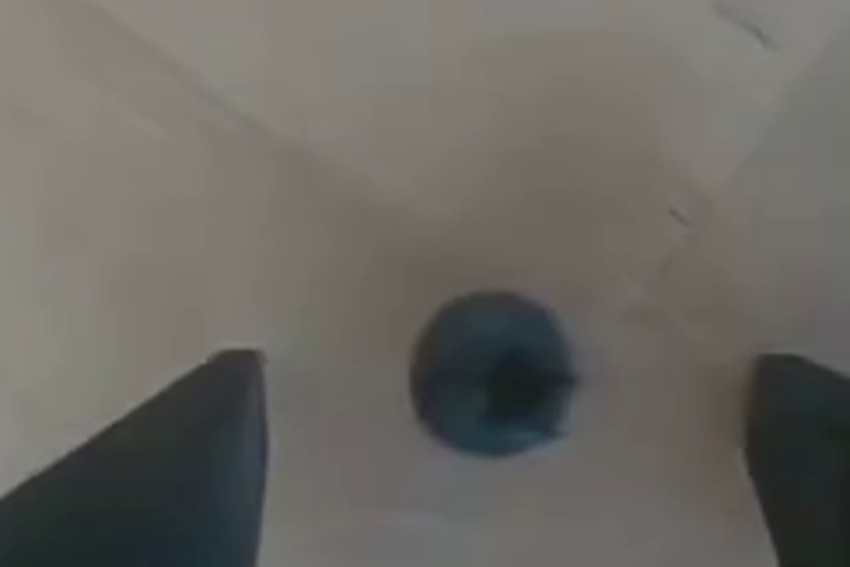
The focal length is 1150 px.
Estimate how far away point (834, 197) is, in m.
0.104
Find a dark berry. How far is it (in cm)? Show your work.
Location: (494, 369)
Edges: (468, 453), (521, 294)
Size in the image = sqrt((521 - 468)**2 + (453 - 294)**2) = 168 px
Actual size ~ 1.6 cm
Distance = focal length * actual size / size in the image = 1150 * 1.6 / 168 = 11.0 cm
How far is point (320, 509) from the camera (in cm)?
11.3
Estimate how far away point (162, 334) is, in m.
0.114
